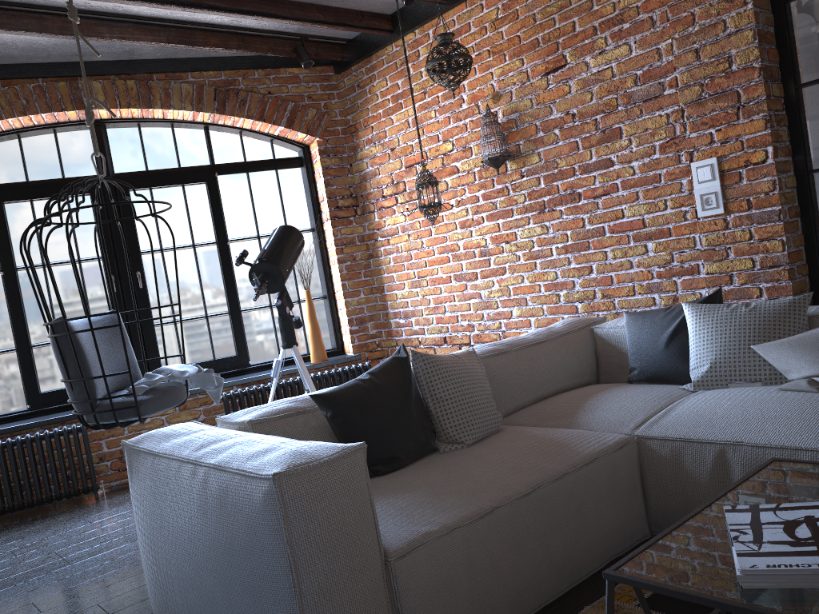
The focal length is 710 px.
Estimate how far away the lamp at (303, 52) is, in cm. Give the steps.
Edge pixels: (301, 38), (313, 65)
Actual size ≈ 19.9 cm
Apparent size = sqrt((313 - 301)^2 + (65 - 38)^2) = 30 px
Distance = focal length * actual size / apparent size = 710 * 19.9 / 30 = 471.0 cm
